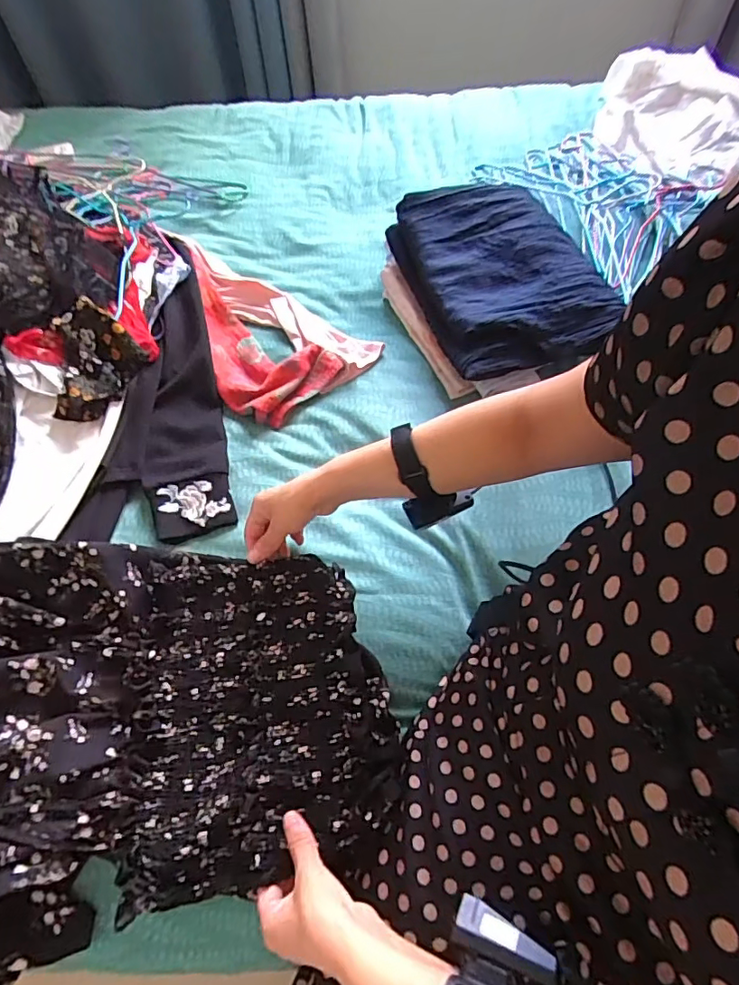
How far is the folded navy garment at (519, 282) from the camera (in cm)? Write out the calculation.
Opposite edges: (440, 188), (564, 372)
Actual size ≈ 30.3 cm
Apparent size = √((564 - 440)² + (372 - 188)²) = 222 px
Focal length ≈ 530 px
Depth = focal length · actual size / apparent size = 530 · 30.3 / 222 = 72.3 cm
